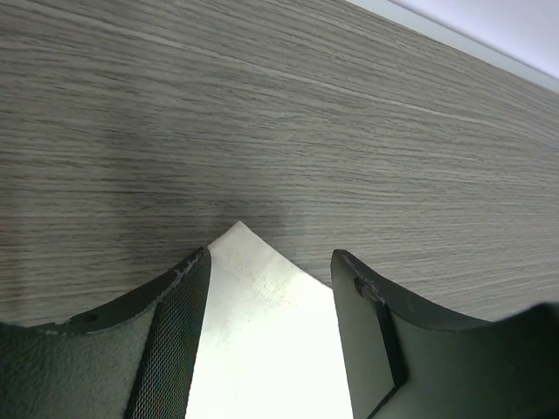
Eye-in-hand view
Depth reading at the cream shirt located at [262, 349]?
0.175 m
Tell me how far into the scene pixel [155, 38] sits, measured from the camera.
0.131 m
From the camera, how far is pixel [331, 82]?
0.172 m
